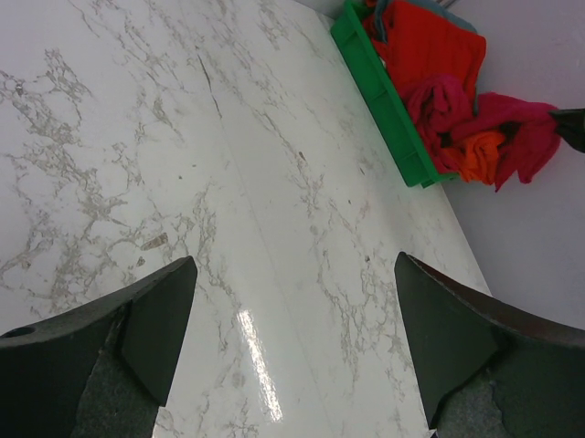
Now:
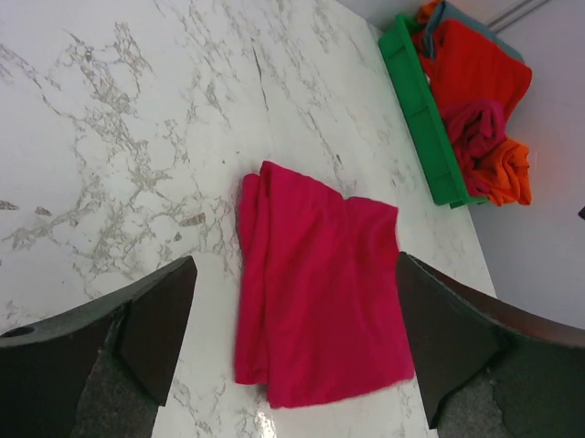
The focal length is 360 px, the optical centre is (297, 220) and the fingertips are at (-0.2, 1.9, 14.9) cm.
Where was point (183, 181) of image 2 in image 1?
[139, 203]
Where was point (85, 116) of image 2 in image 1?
[24, 153]
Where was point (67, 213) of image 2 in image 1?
[17, 257]
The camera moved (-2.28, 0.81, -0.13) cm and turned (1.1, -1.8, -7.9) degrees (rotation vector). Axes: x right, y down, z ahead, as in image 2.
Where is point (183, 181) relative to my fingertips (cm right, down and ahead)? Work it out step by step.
In image 1: (139, 203)
Lens distortion: small
Corrected for the turn = (139, 203) rotated by (-1.1, 1.8, 7.9) degrees = (156, 190)
Parallax in x = 156 − 183 = -27 px
Pixels from centre = 156 − 297 = -141 px
Depth = (focal length × move right − pixels from centre × move ahead) ÷ parallax = (360 × (-2.28) − (-141) × (-0.13)) ÷ (-27) = (-820.8 − 18.33) ÷ (-27) = -839.13 ÷ (-27) = 31.1 cm
Right of the camera ≈ -10.0 cm
Down from the camera ≈ -3.4 cm
Offset = (right, down, depth) − fingertips = (-10.0, -3.4, 31.1) − (-0.2, 1.9, 14.9) = (-9.8, -5.3, 16.2) cm
Would closing now pinch that exact spot? no
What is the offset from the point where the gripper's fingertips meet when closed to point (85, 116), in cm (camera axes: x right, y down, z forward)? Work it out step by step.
In image 1: (24, 153)
Lens distortion: small
Corrected for the turn = (24, 153) rotated by (-1.1, 1.8, 7.9) degrees = (53, 126)
Parallax in x = 53 − 85 = -32 px
Pixels from centre = 53 − 297 = -244 px
Depth = (focal length × move right − pixels from centre × move ahead) ÷ parallax = (360 × (-2.28) − (-244) × (-0.13)) ÷ (-32) = (-820.8 − 31.72) ÷ (-32) = -852.52 ÷ (-32) = 26.6 cm
Right of the camera ≈ -15.9 cm
Down from the camera ≈ -7.8 cm
Offset = (right, down, depth) − fingertips = (-15.9, -7.8, 26.6) − (-0.2, 1.9, 14.9) = (-15.7, -9.7, 11.7) cm
Would closing now pinch that exact spot? no
